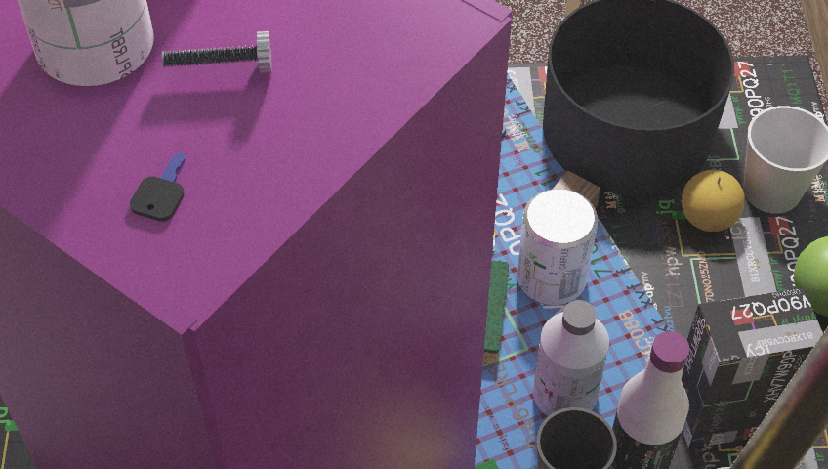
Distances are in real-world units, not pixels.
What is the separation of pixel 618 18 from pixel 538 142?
168 millimetres

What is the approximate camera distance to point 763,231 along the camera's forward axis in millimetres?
1467

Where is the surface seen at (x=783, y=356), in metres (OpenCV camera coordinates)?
(0.325, 0.107, 1.192)

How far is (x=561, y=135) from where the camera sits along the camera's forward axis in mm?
1480

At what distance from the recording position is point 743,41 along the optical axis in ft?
9.573

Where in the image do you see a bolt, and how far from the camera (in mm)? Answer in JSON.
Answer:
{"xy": [224, 55], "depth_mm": 770}

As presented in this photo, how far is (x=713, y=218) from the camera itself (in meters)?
1.426

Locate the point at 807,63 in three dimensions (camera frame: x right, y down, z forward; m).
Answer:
(0.468, -0.203, 1.611)

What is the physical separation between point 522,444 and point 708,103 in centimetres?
48.1

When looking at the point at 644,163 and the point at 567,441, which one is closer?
the point at 567,441

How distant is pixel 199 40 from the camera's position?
2.615 feet

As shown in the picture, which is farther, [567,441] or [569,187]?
[569,187]

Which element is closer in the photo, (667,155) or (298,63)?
(298,63)

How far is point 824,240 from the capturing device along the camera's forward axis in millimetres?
1374

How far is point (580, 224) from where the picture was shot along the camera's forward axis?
52.57 inches

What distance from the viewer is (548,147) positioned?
60.36 inches

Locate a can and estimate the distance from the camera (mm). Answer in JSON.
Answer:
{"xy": [556, 246], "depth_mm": 1323}

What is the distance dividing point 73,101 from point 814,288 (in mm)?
848

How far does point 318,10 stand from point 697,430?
656mm
